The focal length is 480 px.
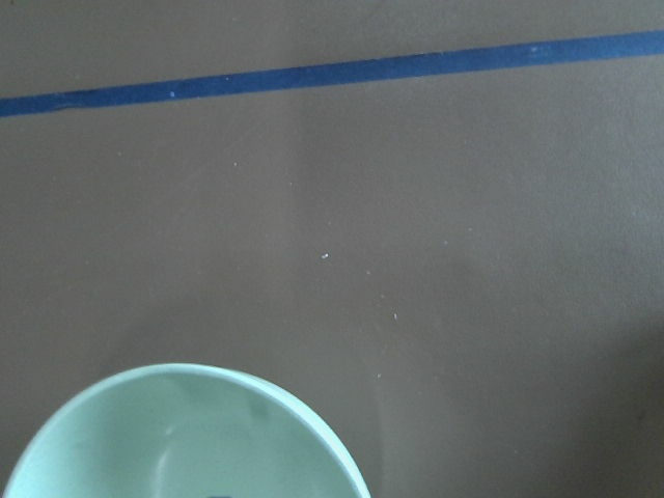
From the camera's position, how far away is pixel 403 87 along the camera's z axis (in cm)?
21.1

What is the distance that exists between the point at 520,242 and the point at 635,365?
0.210ft

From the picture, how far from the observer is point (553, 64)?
0.659ft

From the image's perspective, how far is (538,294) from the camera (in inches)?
7.65

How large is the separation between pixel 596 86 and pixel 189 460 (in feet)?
0.759

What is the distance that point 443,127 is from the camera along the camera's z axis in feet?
0.678

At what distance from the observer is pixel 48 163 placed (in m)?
0.239

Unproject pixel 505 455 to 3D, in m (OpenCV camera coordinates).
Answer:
(0.069, 0.083, 0.191)

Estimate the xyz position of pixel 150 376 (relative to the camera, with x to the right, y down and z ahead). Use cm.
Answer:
(-6.9, 4.9, 18.2)

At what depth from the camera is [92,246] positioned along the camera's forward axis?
9.10 inches

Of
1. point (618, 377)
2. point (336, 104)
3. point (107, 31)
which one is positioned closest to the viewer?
point (618, 377)

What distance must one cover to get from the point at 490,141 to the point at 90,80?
0.194 m

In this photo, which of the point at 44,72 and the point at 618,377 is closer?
the point at 618,377

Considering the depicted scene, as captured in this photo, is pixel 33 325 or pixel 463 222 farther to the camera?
pixel 33 325

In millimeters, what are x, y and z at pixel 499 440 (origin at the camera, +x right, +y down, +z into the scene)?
(67, 77, 192)

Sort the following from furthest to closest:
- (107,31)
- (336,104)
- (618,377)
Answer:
(107,31) > (336,104) > (618,377)

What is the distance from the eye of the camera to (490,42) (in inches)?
8.12

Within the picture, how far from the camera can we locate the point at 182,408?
0.199 metres

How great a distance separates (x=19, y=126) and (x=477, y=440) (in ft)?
0.868

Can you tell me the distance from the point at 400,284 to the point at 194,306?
94 millimetres

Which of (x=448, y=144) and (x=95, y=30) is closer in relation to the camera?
(x=448, y=144)

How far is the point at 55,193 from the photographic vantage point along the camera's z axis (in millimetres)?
237

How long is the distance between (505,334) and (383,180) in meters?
0.082
